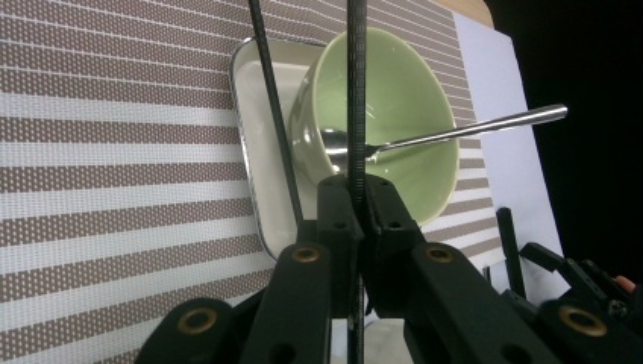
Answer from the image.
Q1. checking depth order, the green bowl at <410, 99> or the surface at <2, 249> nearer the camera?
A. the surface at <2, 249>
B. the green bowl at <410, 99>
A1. A

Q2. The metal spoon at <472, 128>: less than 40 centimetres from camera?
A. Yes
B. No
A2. A

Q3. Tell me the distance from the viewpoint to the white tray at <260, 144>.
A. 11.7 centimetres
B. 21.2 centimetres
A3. B

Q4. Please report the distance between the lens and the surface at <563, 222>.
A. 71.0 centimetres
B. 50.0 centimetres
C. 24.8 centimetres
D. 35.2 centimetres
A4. B

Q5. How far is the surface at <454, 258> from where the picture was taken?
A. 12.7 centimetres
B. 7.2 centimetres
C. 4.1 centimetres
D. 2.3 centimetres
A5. B

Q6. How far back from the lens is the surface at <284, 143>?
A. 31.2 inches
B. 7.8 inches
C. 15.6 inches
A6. B

